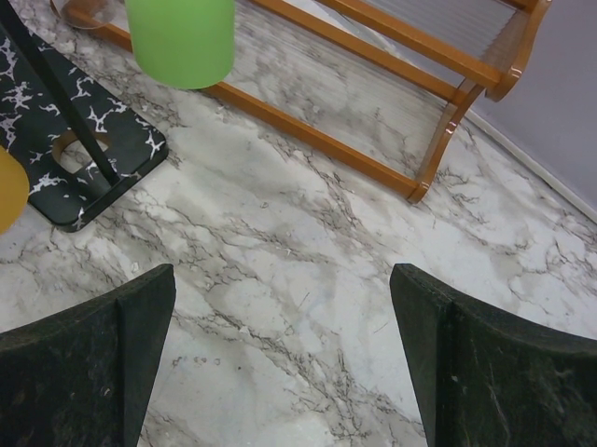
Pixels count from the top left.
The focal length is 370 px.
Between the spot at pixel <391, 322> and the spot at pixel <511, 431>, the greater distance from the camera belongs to the spot at pixel <391, 322>.
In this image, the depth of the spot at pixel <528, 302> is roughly 408 mm.
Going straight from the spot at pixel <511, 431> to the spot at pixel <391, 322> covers 313 mm.
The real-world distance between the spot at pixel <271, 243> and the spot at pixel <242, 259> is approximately 35 mm.
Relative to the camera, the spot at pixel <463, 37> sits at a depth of 430 mm.
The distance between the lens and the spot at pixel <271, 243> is 388 mm.
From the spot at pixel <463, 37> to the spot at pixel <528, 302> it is 316 mm.
